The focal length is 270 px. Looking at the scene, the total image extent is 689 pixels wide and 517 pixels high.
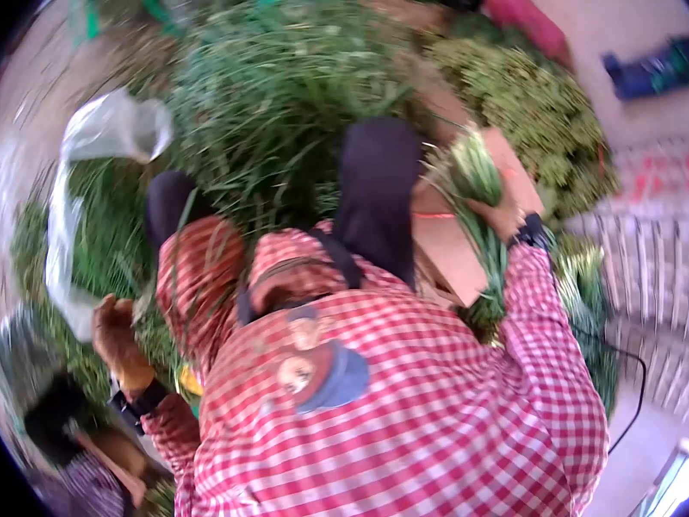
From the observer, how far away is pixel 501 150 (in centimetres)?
52.5

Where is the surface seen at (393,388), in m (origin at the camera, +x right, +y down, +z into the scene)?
(0.032, 0.090, 0.167)

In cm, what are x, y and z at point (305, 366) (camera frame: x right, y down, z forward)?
(-3.2, 8.6, 19.8)

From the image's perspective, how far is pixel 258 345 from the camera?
0.225 meters

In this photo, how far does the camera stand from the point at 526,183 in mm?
558

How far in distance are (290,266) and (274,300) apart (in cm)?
4.4

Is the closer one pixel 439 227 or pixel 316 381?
pixel 316 381

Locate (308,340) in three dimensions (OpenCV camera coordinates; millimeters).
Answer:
(-32, 71, 225)

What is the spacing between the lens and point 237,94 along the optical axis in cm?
40.0

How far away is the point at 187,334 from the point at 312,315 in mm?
279

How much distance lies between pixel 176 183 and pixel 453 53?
2.919ft

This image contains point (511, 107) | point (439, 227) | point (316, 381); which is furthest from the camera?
point (511, 107)

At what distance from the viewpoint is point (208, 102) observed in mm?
425

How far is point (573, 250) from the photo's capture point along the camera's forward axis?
0.694 m

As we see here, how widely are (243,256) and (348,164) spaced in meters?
0.225

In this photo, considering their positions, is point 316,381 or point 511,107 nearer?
point 316,381

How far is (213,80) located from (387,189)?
0.440 meters

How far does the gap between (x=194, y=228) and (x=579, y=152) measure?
1162mm

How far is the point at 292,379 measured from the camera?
0.190 m

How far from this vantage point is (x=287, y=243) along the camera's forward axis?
1.147ft

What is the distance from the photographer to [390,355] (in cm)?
19.6

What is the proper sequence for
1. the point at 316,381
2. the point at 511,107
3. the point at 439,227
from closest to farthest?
the point at 316,381 → the point at 439,227 → the point at 511,107
